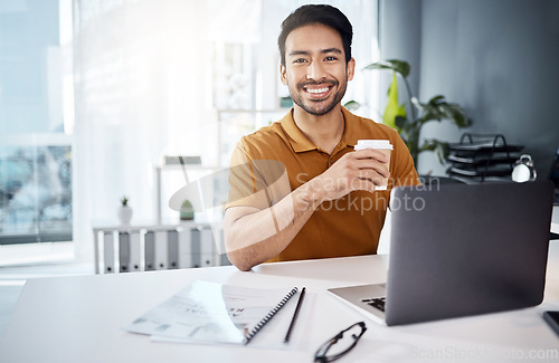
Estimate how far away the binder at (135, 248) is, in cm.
307.1
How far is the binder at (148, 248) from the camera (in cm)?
307.0
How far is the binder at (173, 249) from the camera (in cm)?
312.0
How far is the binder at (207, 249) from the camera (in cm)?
320.9
